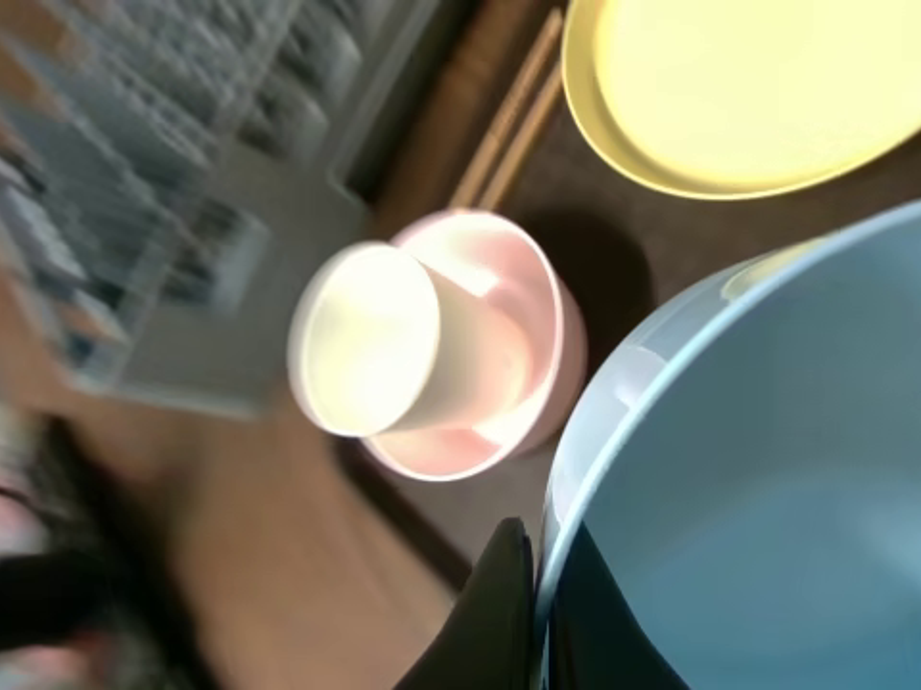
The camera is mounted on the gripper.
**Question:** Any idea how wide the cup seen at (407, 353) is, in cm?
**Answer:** approx. 9.0cm

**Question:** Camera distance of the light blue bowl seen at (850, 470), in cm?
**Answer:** approx. 13.4cm

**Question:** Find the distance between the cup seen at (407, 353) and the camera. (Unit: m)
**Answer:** approx. 0.229m

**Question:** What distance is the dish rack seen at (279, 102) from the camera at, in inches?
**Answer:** approx. 12.6in

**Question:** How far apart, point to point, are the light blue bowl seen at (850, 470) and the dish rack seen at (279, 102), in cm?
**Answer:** approx. 31.2cm

